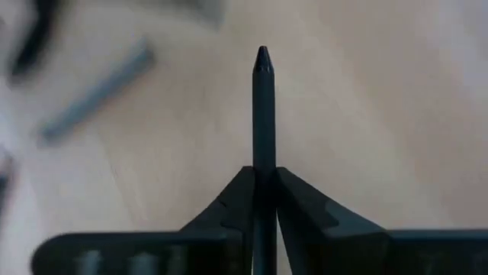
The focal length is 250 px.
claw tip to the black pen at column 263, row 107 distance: 3 cm
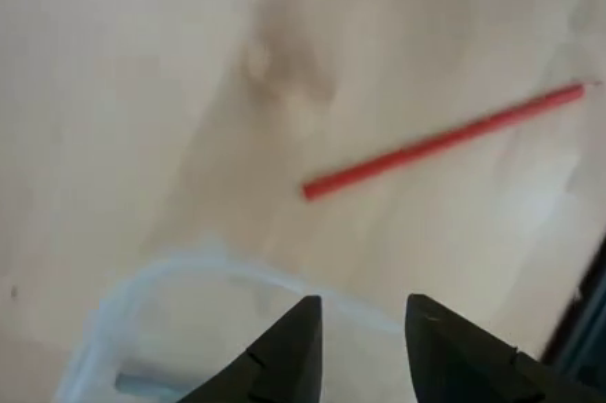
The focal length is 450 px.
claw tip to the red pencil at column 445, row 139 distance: 14 cm
